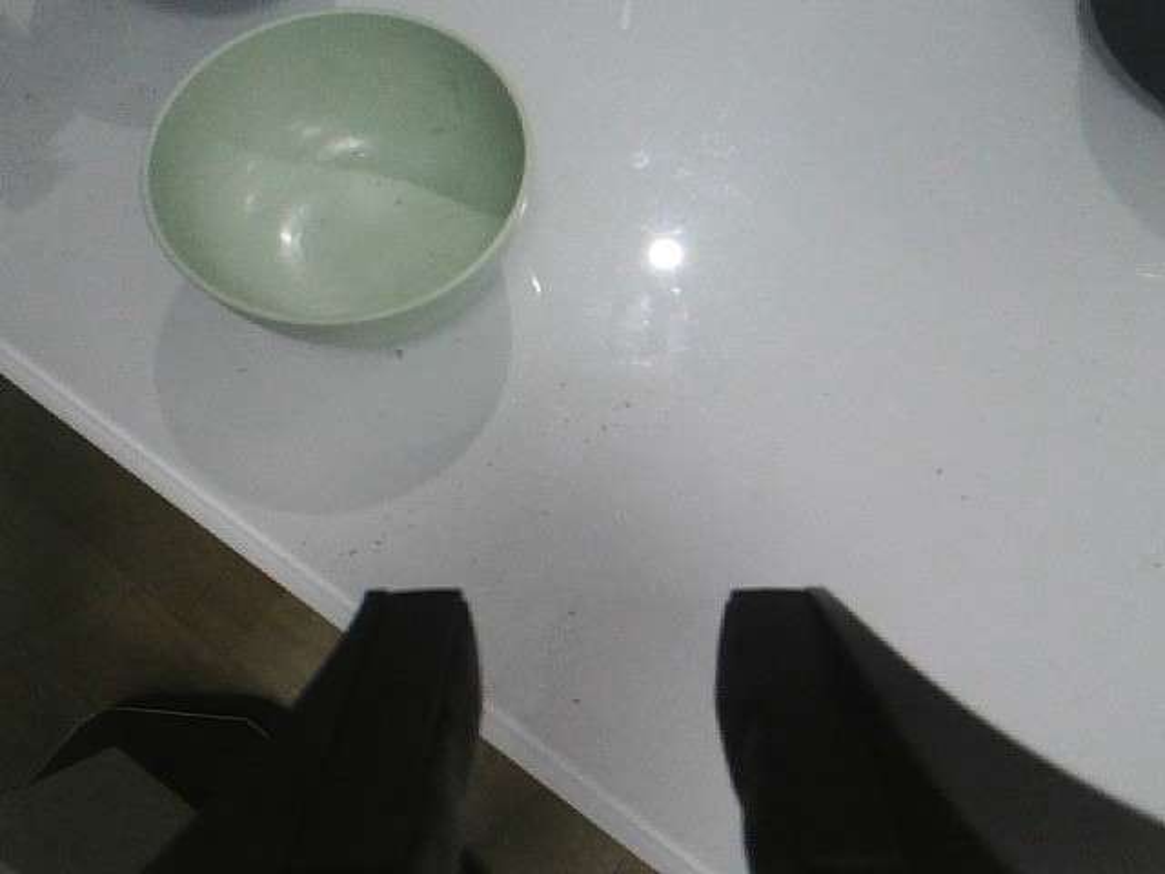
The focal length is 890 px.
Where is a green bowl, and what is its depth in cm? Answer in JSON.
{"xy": [337, 159], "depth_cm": 37.0}
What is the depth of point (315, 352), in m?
0.35
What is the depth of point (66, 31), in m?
0.40
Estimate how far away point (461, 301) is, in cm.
31.1
